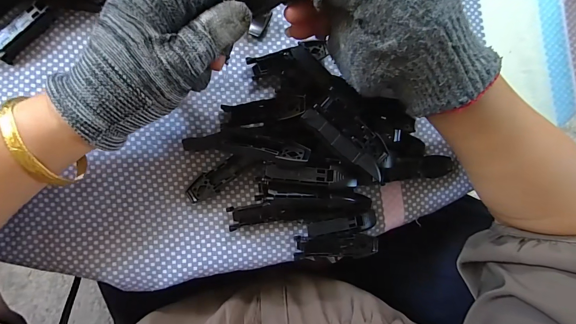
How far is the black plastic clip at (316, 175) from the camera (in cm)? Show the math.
Edges: (263, 176), (355, 179)
Real size ≈ 6.5 cm
Size in the image = √((355 − 263)² + (179 − 176)²) = 92 px
Focal length ≈ 310 px
Distance = focal length × real size / size in the image = 310 × 6.5 / 92 = 21.9 cm
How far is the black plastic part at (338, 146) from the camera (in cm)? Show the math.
Edges: (304, 113), (381, 175)
Real size ≈ 6.7 cm
Size in the image = √((381 − 304)² + (175 − 113)²) = 99 px
Distance = focal length × real size / size in the image = 310 × 6.7 / 99 = 21.0 cm
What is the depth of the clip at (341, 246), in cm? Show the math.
Edges: (296, 247), (378, 245)
Real size ≈ 6.7 cm
Size in the image = √((378 − 296)² + (247 − 245)²) = 82 px
Distance = focal length × real size / size in the image = 310 × 6.7 / 82 = 25.3 cm
